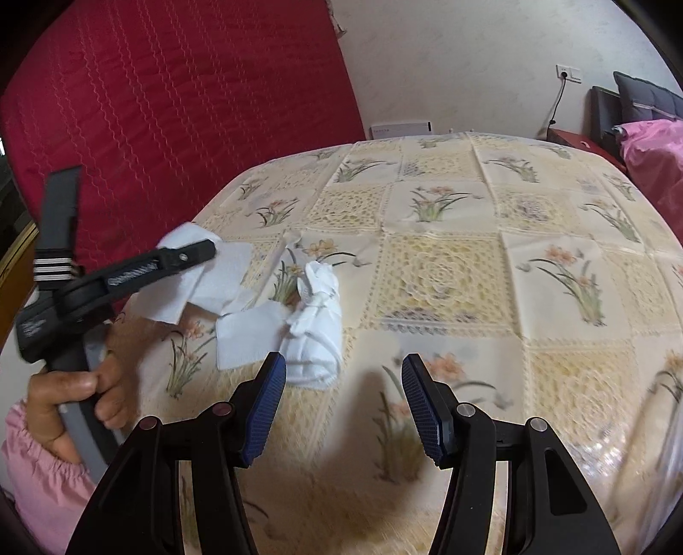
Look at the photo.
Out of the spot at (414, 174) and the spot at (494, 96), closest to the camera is the spot at (414, 174).
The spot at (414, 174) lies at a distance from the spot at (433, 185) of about 0.04 metres.
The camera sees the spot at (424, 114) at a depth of 1.31 metres.
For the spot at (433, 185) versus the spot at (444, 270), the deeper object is the spot at (433, 185).
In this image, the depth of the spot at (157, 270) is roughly 0.13 metres.
